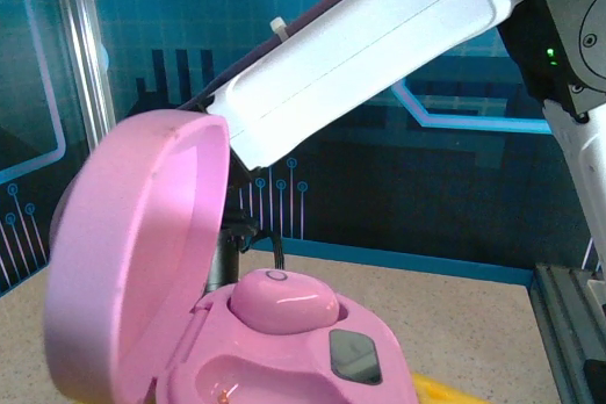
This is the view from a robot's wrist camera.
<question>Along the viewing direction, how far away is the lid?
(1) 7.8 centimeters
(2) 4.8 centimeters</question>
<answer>(2)</answer>
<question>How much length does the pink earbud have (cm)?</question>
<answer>2.0 centimeters</answer>
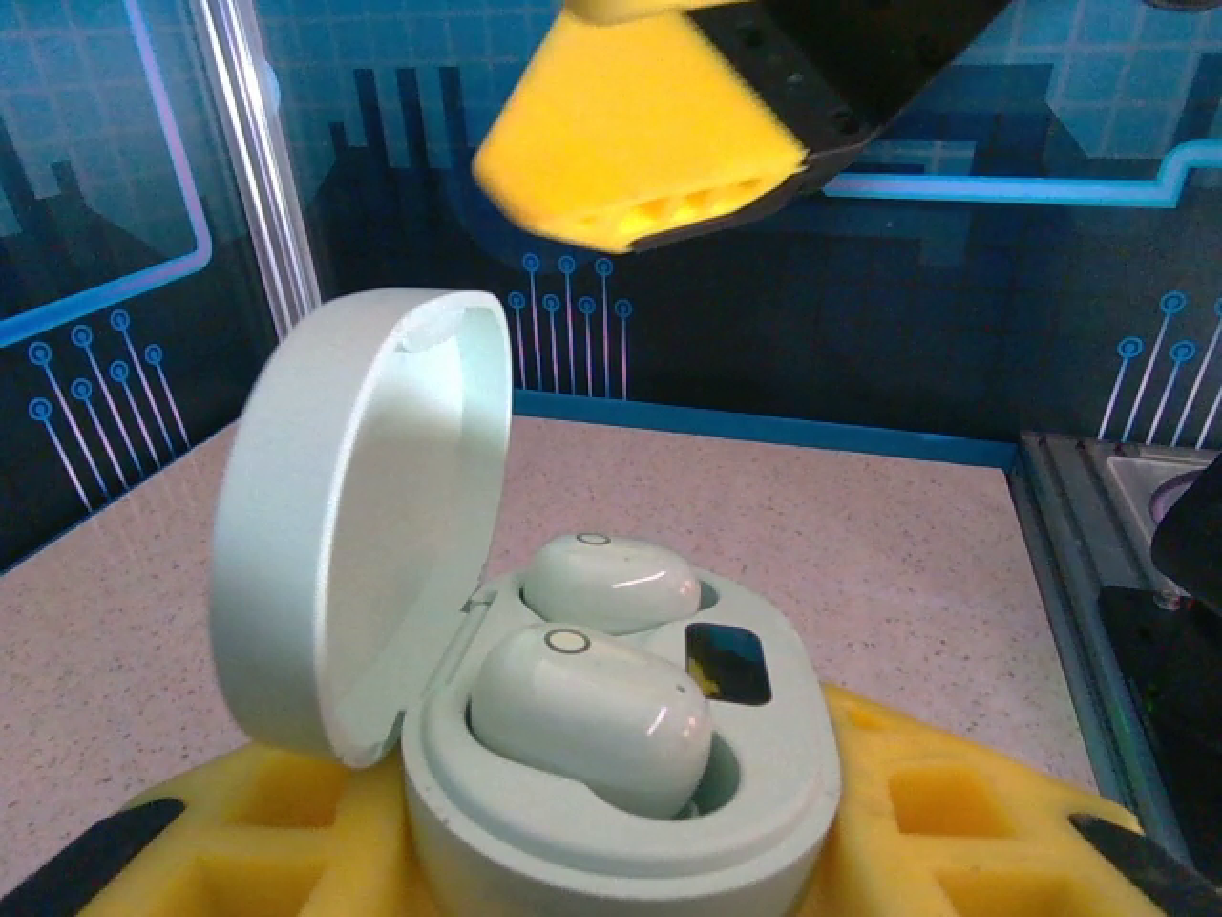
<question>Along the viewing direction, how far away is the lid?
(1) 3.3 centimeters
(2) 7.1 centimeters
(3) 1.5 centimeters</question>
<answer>(2)</answer>
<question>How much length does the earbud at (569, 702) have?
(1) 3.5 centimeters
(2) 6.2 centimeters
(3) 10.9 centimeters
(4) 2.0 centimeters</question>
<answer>(4)</answer>
